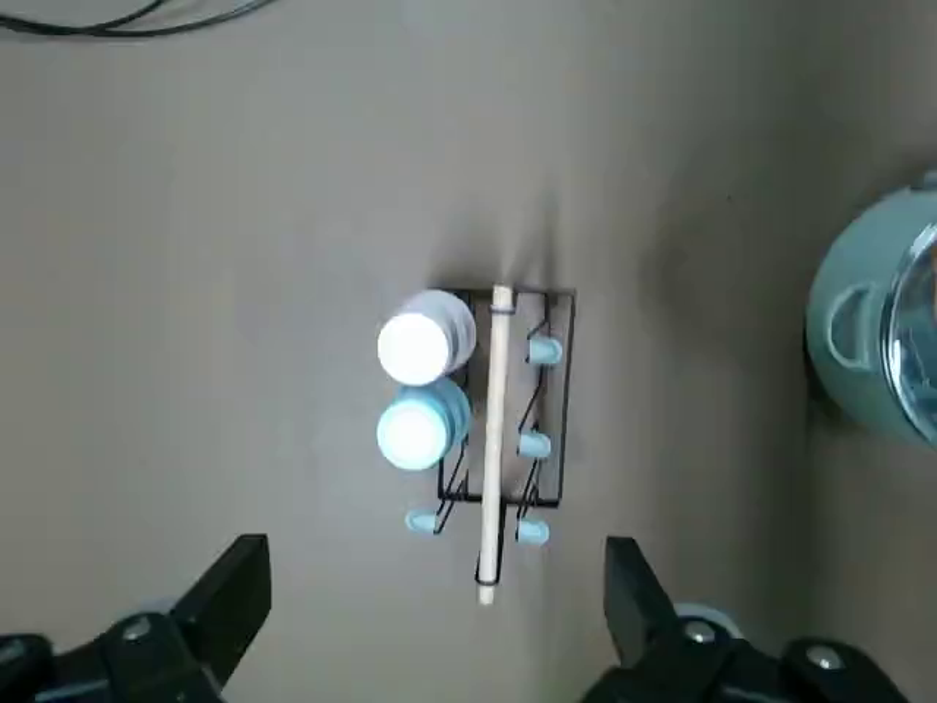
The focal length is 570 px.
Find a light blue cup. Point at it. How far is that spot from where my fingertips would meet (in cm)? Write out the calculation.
Where the fingertips would meet: pixel (441, 544), depth ≈ 15.6 cm
Light blue cup: pixel (428, 418), depth ≈ 43.6 cm
Ahead = object depth − fingertip depth = 43.6 − 15.6 = 28.0 cm
Right of the fingertips ≈ -2.5 cm
Down from the fingertips ≈ -0.6 cm
Distance = √(ahead² + right² + down²) = √(28.0² + (-2.5)² + (-0.6)²) = 28.1 cm
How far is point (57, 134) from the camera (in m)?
0.601
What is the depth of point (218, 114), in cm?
58.6
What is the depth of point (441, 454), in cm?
44.4
